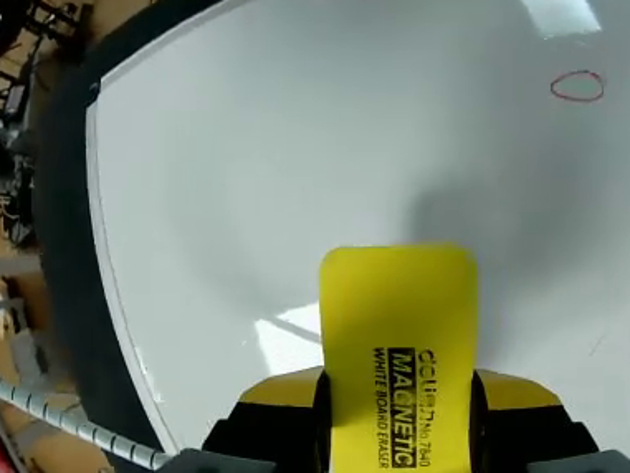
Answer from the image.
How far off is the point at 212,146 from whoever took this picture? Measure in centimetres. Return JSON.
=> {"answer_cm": 22.3}
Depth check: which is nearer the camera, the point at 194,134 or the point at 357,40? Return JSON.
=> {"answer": "point at 357,40"}
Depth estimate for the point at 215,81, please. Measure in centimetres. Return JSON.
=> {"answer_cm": 22.4}
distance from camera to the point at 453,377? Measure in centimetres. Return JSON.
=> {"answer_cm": 9.0}
